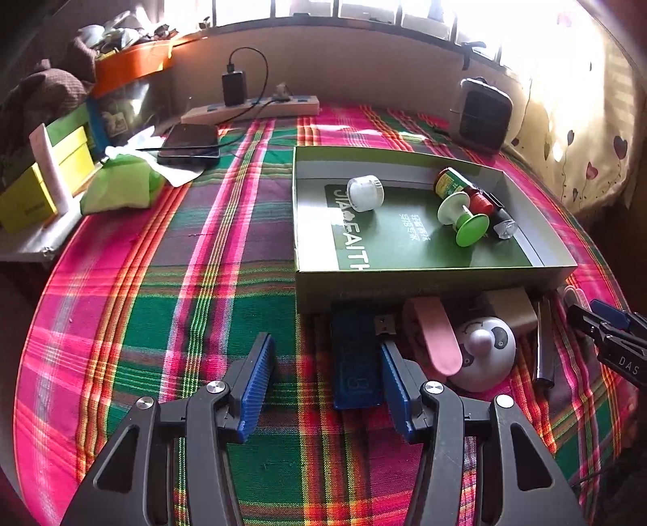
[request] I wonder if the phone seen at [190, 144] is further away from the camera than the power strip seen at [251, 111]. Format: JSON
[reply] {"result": false}
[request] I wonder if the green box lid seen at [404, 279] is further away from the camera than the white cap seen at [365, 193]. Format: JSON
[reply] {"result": false}
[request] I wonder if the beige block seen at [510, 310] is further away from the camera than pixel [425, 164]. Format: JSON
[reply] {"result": false}
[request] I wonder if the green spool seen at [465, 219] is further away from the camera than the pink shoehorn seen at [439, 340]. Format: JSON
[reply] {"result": true}
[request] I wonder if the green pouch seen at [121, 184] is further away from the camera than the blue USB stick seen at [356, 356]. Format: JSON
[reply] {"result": true}
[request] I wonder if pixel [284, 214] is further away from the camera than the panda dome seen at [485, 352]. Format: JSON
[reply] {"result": true}
